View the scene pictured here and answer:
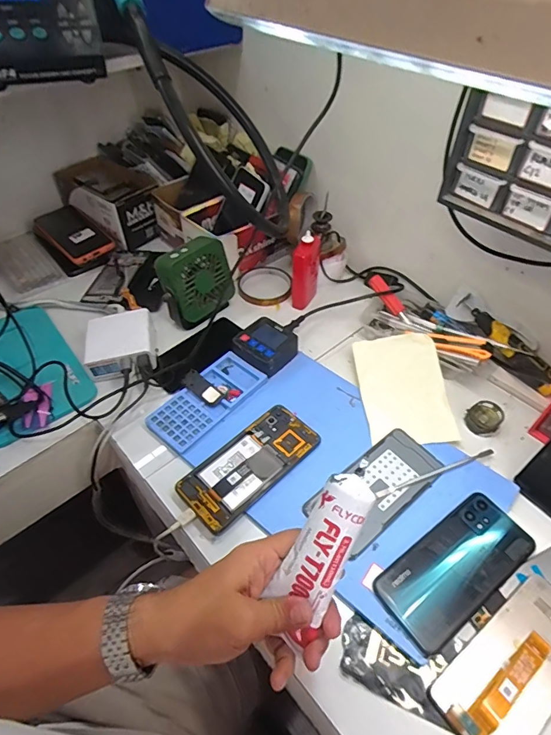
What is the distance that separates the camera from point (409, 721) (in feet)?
1.134

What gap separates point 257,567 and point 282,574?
0.021 metres

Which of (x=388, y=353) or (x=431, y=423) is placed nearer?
(x=431, y=423)

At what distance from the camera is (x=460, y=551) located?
427 millimetres

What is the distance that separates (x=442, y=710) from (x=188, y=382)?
0.411 m

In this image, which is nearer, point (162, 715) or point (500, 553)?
point (500, 553)

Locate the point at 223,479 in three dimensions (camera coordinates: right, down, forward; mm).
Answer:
(-57, 121, 463)

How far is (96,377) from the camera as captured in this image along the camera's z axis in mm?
565

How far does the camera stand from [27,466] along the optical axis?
499 mm

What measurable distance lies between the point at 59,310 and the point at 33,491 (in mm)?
273

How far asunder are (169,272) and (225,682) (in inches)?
20.40

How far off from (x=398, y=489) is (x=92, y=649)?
0.318m

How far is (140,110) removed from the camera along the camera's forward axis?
0.819 meters

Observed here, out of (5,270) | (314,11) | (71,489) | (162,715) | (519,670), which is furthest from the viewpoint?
(5,270)

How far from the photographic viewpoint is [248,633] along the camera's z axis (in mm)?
296

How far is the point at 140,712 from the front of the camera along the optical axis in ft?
1.499

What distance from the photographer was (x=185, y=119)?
1.624 ft

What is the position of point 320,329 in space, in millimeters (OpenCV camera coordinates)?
(67, -56, 640)

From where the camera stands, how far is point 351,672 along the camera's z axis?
361mm

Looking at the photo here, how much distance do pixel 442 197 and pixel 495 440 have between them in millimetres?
289

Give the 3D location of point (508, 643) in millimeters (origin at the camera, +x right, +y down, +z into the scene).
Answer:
(204, 243, 377)

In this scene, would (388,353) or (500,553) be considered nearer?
(500,553)

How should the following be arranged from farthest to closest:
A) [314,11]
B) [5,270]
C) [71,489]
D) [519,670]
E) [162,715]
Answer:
[5,270], [71,489], [162,715], [519,670], [314,11]
